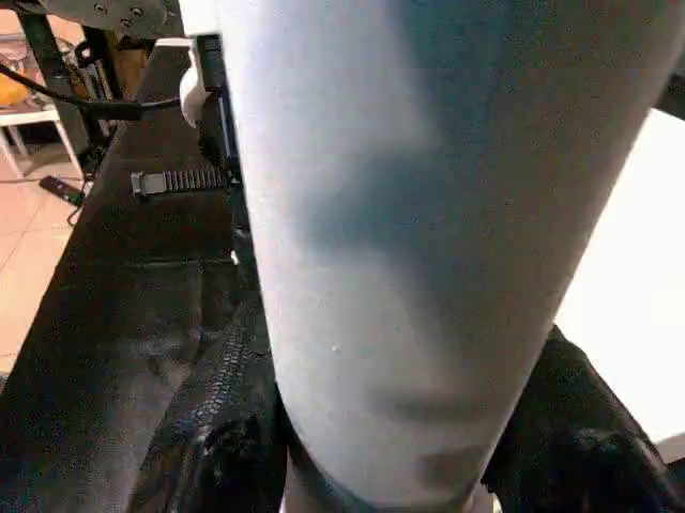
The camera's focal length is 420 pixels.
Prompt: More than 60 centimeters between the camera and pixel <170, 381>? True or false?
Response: False

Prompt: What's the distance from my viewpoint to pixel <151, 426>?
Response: 21.6 centimeters

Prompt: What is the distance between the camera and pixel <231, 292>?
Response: 29.2 centimeters

